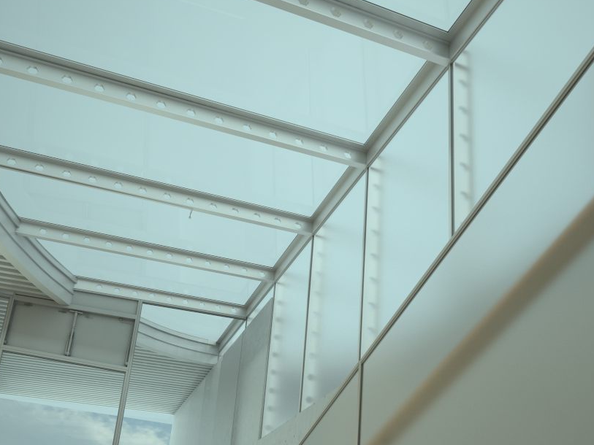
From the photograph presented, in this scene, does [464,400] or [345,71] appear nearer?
[464,400]

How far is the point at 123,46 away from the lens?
21.3 feet

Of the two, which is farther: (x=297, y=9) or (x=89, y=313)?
(x=89, y=313)

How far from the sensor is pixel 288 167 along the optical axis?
8013mm

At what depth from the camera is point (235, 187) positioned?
843 cm

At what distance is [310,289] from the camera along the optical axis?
8451 millimetres

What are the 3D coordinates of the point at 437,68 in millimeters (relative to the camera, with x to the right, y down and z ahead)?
(1335, -1401, 6394)

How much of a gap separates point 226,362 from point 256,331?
1.02 meters

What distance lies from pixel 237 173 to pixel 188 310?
4.09 meters

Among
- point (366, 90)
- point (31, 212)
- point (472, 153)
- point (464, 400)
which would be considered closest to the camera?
point (464, 400)

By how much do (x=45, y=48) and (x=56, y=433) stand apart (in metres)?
5.89

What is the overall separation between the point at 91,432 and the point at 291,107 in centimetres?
617

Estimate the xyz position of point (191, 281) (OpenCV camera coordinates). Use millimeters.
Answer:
(-1834, 1015, 10926)

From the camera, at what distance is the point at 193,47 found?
255 inches

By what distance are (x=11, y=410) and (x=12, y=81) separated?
5.21 metres

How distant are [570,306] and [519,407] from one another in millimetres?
260

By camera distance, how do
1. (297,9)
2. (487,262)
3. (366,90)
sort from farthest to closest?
(366,90), (297,9), (487,262)

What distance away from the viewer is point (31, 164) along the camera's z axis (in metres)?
7.97

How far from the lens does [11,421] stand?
370 inches

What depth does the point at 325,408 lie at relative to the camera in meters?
2.52

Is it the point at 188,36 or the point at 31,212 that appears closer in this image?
the point at 188,36

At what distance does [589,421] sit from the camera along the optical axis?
1176 mm

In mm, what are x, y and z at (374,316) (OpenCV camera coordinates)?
(776, 930, 6195)
